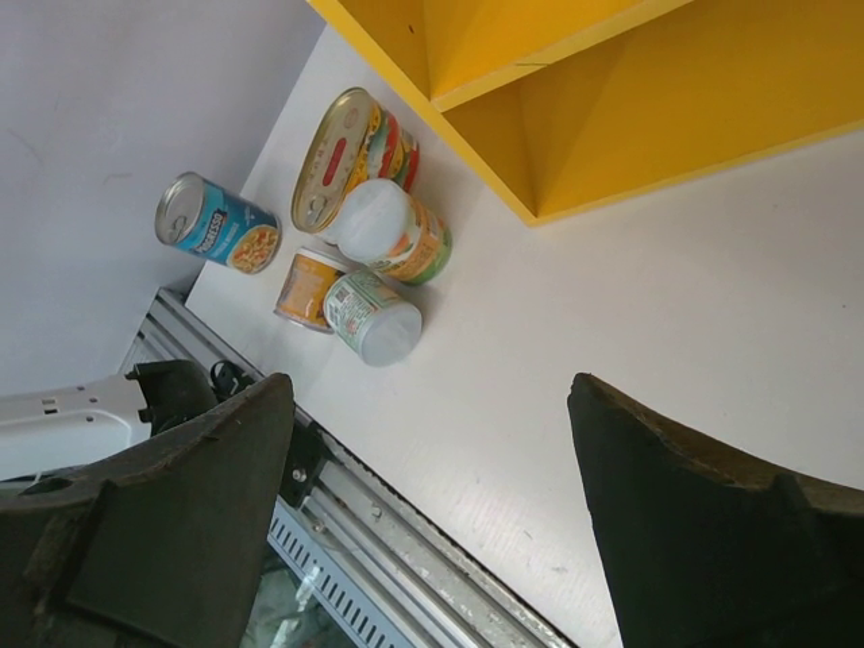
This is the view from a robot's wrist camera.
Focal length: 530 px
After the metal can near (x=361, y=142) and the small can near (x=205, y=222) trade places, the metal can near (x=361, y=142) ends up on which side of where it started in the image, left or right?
left
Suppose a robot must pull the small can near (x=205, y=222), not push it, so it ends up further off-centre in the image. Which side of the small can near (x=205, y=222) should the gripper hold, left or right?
left
